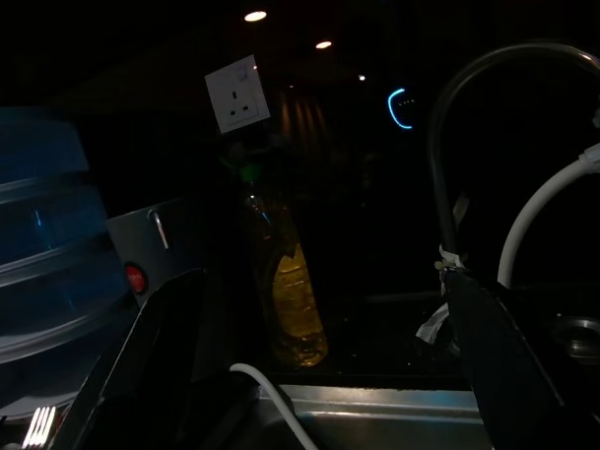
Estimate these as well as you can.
Ranking pixel (315, 373) and pixel (442, 396) by depth, the farther comes out as pixel (315, 373).
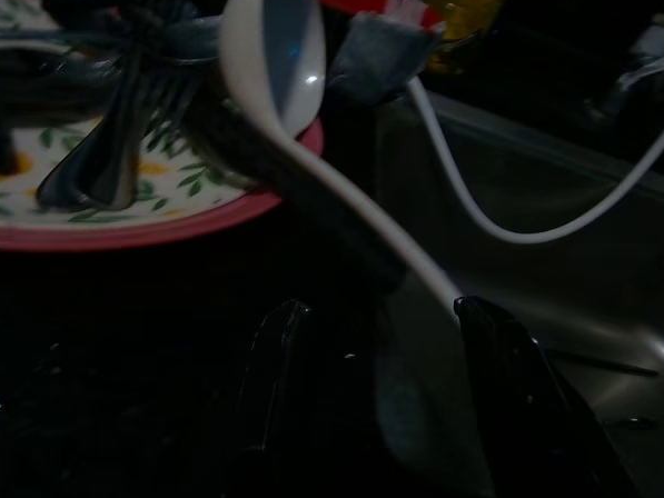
Ranking pixel (473, 318) and pixel (157, 162) by depth, the farther comes out as pixel (157, 162).
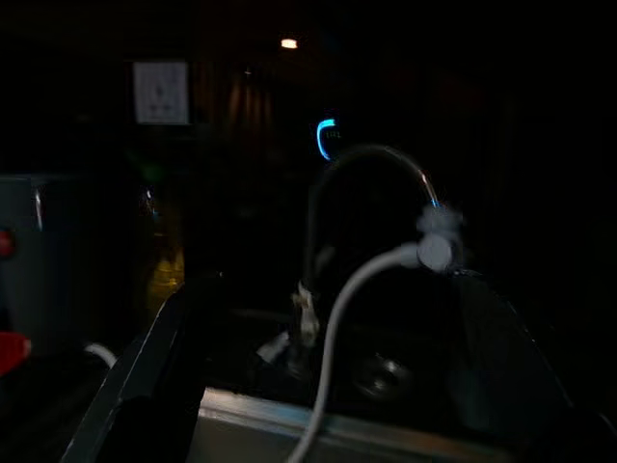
Ranking pixel (364, 367) and pixel (496, 412) by depth, the farther comes out as pixel (364, 367).
